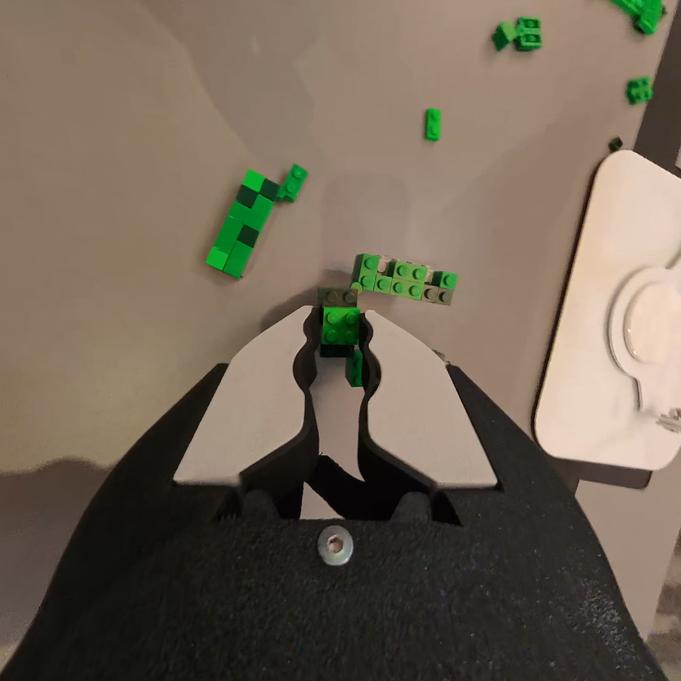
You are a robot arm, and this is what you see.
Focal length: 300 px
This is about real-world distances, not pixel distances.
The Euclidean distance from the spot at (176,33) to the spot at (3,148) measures 9.1cm.
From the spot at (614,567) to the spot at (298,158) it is 40.4cm.
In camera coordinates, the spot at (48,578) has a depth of 14.7cm.
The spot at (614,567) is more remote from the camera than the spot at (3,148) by 14.2cm.
